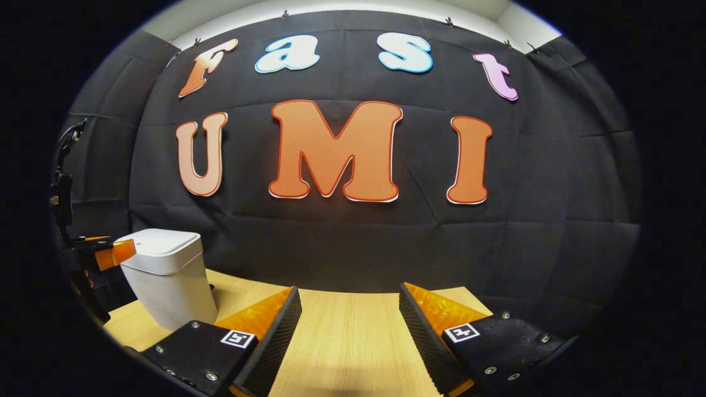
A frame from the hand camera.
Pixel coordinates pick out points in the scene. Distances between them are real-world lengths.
The spot at pixel (333, 241) and the spot at pixel (415, 253) are 28.3 cm apart.
Of the spot at pixel (195, 245) and the spot at pixel (416, 258), the one nearer the lens is the spot at pixel (195, 245).
The camera is separated from the spot at pixel (468, 292) by 66.3 cm.
Weighing the spot at pixel (502, 246) against the spot at pixel (178, 163) for camera distance, the nearer is the spot at pixel (178, 163).
The distance from the camera to the spot at pixel (415, 253) comes out to 64.7 cm.
The spot at pixel (333, 241) sits 62.8 cm from the camera.
